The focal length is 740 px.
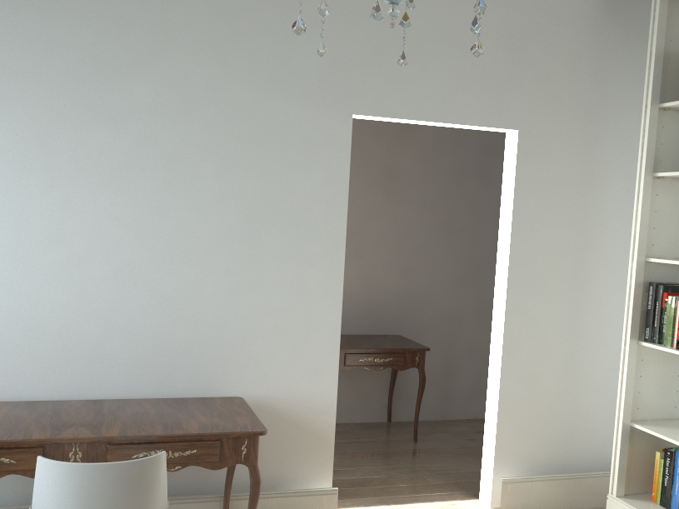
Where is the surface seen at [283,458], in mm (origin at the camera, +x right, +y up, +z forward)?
(-272, -994, 3563)

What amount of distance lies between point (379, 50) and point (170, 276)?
4.81 feet

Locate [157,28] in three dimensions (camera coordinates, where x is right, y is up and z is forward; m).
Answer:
(-0.80, 0.99, 3.24)

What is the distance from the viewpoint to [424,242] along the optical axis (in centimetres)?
550

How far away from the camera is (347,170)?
3.57m

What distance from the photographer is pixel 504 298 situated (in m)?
3.90

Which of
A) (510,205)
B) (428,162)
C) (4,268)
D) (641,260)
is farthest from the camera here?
(428,162)

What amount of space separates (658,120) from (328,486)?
2.40 meters

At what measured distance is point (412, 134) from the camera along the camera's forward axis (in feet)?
17.8

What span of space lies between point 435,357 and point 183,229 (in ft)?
9.25

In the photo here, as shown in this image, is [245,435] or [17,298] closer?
[245,435]

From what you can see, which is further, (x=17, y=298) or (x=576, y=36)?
(x=576, y=36)

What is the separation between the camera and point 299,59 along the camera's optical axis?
3455 mm

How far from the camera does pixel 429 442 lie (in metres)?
5.05

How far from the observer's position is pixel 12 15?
10.0 ft

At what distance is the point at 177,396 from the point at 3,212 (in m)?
1.11

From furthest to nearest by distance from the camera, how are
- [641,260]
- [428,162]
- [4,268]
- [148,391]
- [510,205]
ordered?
[428,162] → [510,205] → [641,260] → [148,391] → [4,268]

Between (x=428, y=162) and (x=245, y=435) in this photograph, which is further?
(x=428, y=162)

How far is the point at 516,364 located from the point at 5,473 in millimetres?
2535

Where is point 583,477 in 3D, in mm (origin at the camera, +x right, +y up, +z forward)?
(1322, -1211, 4016)

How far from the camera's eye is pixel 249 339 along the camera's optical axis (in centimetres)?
347

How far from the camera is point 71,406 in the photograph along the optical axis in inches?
120

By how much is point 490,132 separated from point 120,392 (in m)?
3.49
